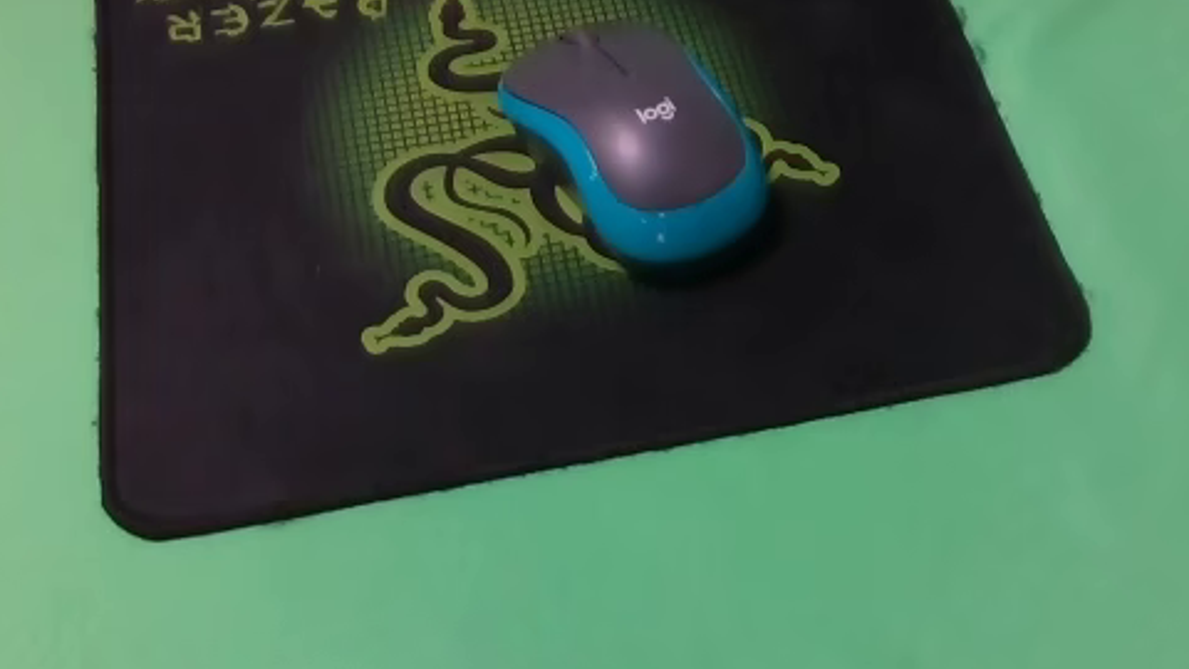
Tell me how far into the scene the mouse seen at [652, 142] sits, measured from the camera.
Options: 0.416 m | 0.618 m
-> 0.416 m
What would you say the width of the mouse seen at [652, 142] is?
Options: 0.218 m | 0.105 m | 0.051 m
-> 0.051 m
